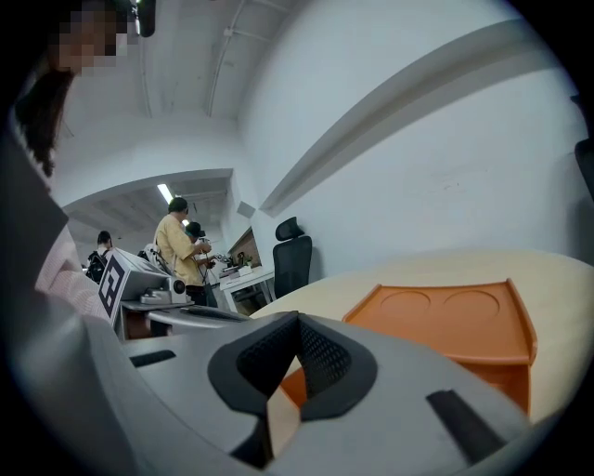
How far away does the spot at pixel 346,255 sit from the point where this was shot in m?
0.93

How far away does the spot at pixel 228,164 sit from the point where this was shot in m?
1.49

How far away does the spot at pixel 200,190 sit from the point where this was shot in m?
2.66

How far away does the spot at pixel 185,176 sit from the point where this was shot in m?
1.31

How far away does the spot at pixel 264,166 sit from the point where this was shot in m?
1.24

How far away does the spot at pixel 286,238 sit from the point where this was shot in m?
1.27

